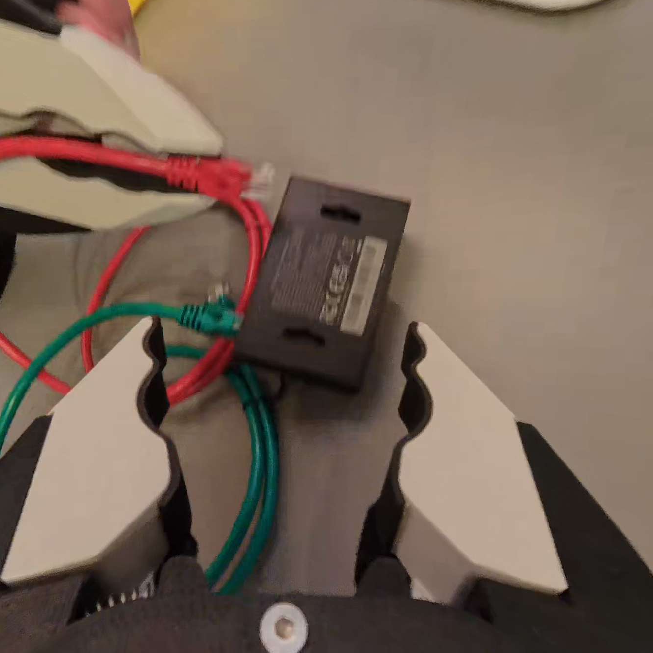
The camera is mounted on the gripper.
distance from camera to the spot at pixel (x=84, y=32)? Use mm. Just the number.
125
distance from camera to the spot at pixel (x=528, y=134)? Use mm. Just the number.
188
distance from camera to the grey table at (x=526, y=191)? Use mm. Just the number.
179
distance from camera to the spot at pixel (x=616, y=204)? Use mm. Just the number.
164
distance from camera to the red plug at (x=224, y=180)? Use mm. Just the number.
145
